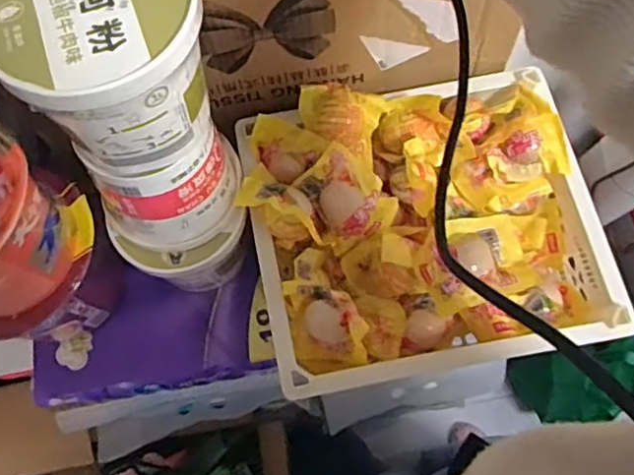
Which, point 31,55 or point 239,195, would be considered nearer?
point 31,55

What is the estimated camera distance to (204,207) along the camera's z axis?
1.486ft

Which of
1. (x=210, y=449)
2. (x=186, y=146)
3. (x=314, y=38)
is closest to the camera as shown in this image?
(x=186, y=146)

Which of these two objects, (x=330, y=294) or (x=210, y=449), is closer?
(x=330, y=294)

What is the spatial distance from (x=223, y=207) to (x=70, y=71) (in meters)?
0.20

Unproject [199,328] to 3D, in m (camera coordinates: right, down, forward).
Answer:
(-0.111, 0.085, 0.579)

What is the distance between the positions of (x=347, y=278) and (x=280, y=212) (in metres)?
0.11

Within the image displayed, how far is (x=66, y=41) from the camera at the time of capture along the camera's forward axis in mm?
292

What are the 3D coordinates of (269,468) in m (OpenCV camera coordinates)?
(-0.075, 0.351, 0.975)

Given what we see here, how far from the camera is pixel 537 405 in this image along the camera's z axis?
58.51 inches

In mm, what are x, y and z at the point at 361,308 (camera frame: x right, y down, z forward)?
(38, 61, 547)

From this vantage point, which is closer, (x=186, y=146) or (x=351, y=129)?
(x=186, y=146)

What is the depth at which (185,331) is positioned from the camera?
1.905 ft

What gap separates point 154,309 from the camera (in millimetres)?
583

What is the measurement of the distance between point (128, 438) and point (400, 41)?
2.036 feet

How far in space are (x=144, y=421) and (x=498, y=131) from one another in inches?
22.95

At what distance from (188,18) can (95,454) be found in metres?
0.73

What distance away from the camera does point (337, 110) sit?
1.640 feet

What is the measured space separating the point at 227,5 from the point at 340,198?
0.579ft

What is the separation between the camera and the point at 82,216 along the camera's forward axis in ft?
1.64

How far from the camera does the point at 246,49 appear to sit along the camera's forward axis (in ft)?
1.56

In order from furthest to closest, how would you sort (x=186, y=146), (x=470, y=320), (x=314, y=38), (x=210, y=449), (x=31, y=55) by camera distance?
(x=210, y=449) > (x=470, y=320) > (x=314, y=38) > (x=186, y=146) > (x=31, y=55)

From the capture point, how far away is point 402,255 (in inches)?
20.22
